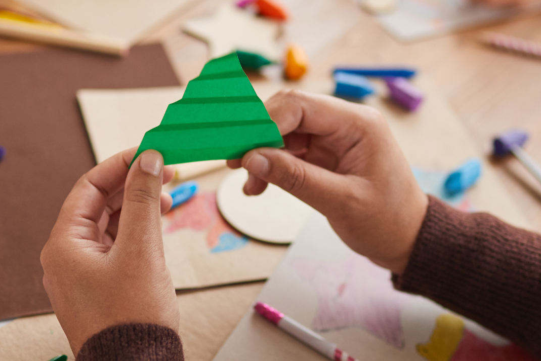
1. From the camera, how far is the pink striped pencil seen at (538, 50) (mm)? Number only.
673
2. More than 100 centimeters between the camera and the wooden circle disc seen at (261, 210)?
no
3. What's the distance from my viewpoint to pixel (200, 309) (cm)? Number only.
41.7
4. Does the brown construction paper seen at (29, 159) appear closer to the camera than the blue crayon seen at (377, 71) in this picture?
yes
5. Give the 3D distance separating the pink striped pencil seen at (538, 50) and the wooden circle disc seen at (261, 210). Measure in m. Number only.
0.407
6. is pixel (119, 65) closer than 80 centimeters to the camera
yes
